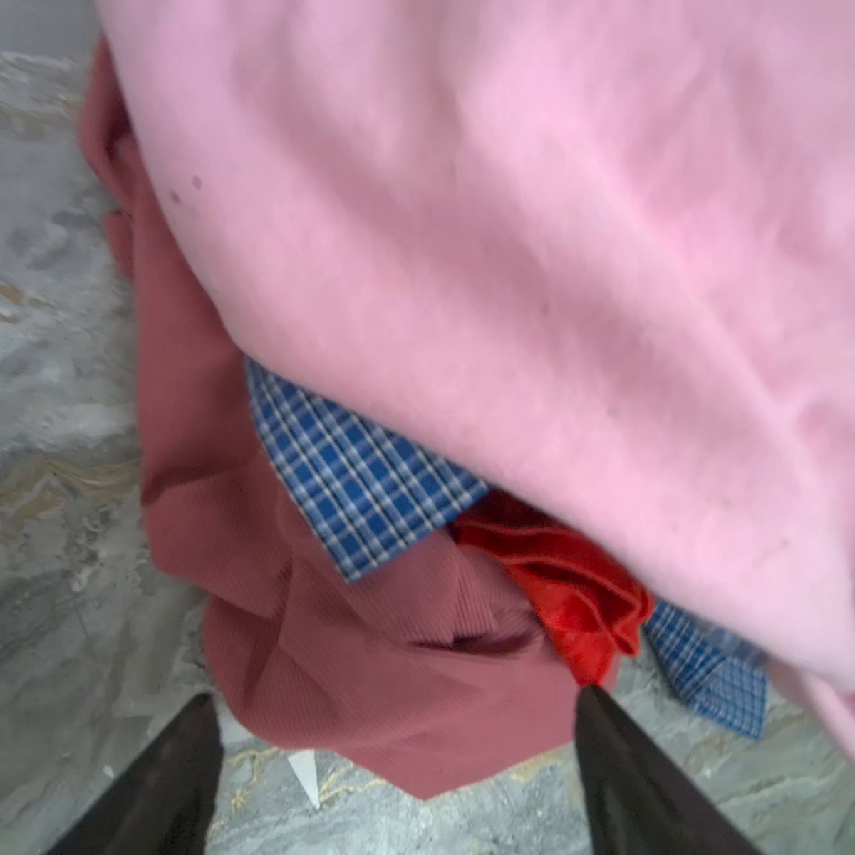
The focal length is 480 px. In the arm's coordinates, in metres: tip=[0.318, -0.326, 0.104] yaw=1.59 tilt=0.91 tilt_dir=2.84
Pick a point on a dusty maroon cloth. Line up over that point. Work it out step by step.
Dusty maroon cloth: at (376, 667)
Spot straight below the gripper: (327, 694)
Gap right in the image ≈ 0.011 m
Gap up in the image ≈ 0.007 m
Image right, in the arm's axes = (cos(yaw), sin(yaw)) = (cos(1.59), sin(1.59)) = (-0.019, 1.000)
Image up, in the arm's axes = (-sin(yaw), cos(yaw)) = (-1.000, -0.019)
Move = gap right · image right + gap up · image up = 0.011 · (-0.019, 1.000) + 0.007 · (-1.000, -0.019) = (-0.007, 0.011) m
Target = tip + move = (0.318, -0.326) + (-0.007, 0.011) = (0.311, -0.315) m
Distance to move = √((-0.007)² + 0.011²) = 0.013 m
Lined up before moving (within 0.02 m)? 0.013 < 0.02, so yes
